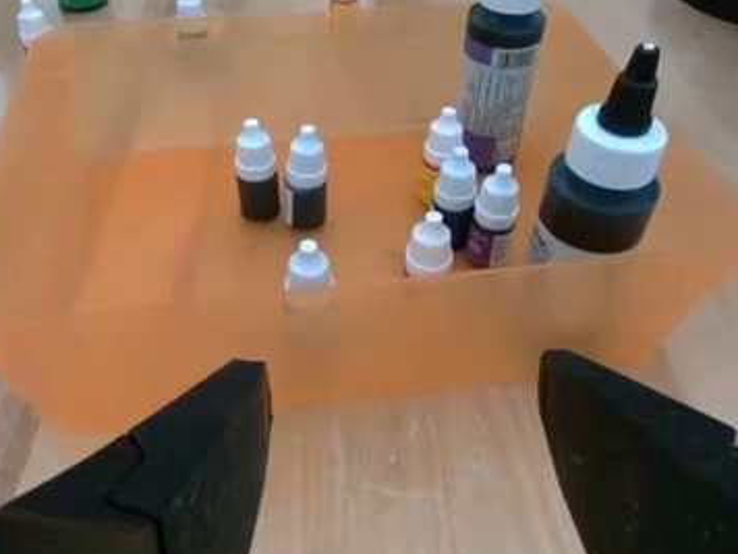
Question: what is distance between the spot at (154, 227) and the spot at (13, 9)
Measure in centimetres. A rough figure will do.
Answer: 28cm or so.

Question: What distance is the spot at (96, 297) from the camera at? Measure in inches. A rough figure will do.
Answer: Somewhere near 11in.

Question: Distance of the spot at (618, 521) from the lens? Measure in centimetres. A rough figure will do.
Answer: 8cm, roughly.

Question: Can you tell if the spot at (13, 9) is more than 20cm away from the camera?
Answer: yes

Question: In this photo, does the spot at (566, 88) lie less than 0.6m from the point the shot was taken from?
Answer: yes

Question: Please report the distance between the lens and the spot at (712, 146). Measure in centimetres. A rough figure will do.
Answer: Depth: 36cm.

